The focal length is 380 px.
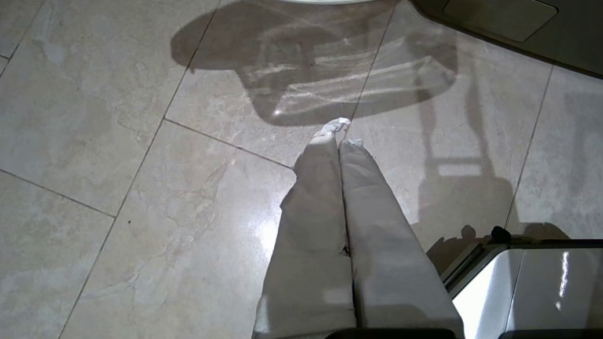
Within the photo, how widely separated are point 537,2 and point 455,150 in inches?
10.82

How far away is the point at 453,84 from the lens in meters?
0.738

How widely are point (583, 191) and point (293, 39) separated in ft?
2.042

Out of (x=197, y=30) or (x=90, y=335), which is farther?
(x=197, y=30)

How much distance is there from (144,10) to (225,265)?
534 mm

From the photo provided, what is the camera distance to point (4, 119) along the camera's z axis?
723 mm

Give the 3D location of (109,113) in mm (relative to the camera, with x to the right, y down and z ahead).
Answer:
(-370, -108, 725)

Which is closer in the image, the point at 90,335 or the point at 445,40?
the point at 90,335

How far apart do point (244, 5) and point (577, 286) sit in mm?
717

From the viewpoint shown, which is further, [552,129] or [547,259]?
[552,129]

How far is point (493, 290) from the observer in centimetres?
43.0

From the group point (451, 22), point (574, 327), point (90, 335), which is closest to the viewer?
point (574, 327)

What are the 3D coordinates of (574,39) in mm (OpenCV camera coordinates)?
(478, -228, 656)

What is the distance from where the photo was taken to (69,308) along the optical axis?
0.669 meters

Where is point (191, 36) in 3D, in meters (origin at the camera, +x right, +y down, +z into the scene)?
(-0.220, -0.265, 0.752)

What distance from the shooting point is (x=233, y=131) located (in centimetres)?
72.0

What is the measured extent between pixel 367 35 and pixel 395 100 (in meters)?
0.145

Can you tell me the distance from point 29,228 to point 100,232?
132mm

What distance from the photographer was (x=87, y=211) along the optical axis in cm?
69.5

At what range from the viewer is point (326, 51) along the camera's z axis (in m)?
0.748

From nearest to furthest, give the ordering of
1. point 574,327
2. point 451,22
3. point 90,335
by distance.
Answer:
point 574,327, point 90,335, point 451,22

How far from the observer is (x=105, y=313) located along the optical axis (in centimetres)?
66.7

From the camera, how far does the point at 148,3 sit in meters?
0.763
